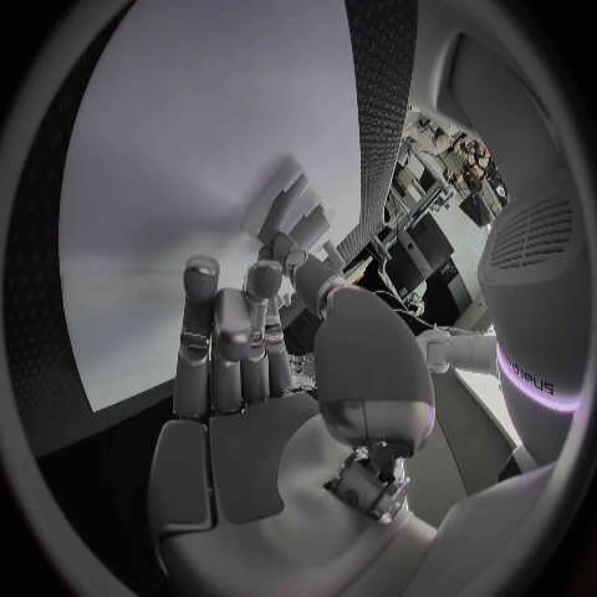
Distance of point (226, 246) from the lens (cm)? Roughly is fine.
~13 cm.
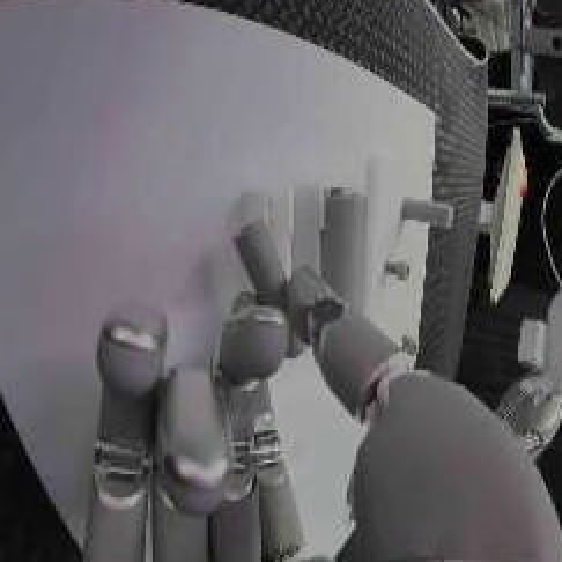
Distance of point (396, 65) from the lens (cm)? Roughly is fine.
~24 cm.
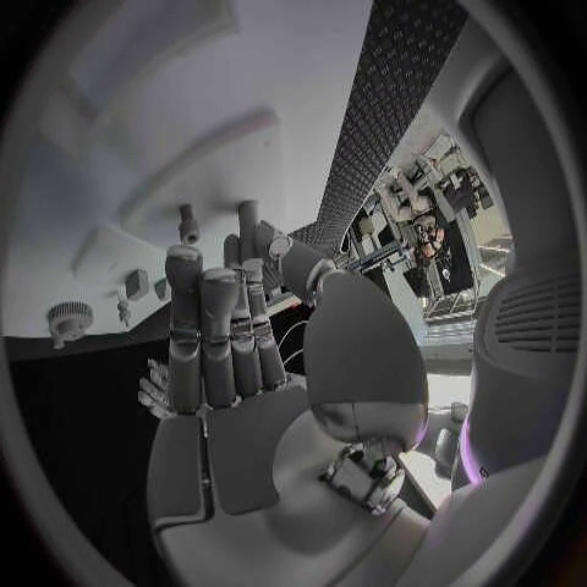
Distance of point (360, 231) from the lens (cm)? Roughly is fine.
~111 cm.
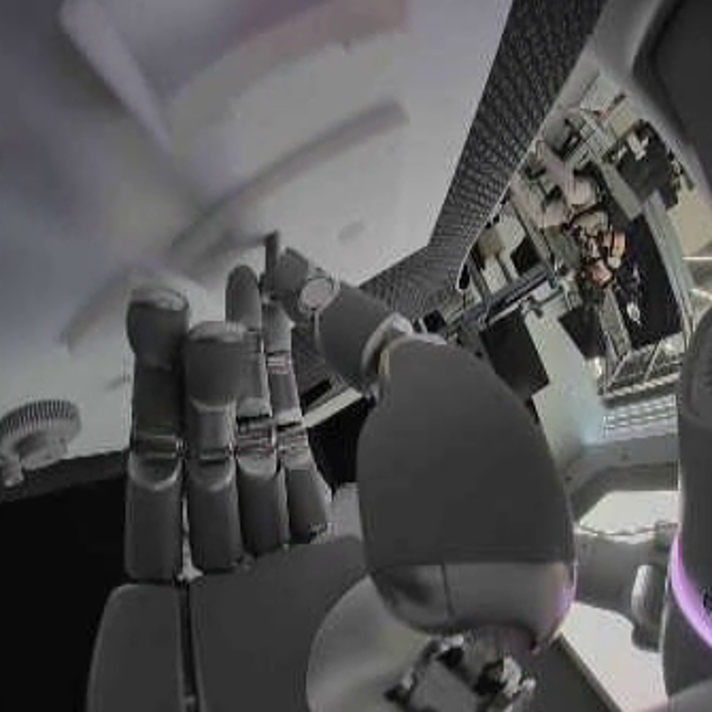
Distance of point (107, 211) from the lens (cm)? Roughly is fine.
~7 cm.
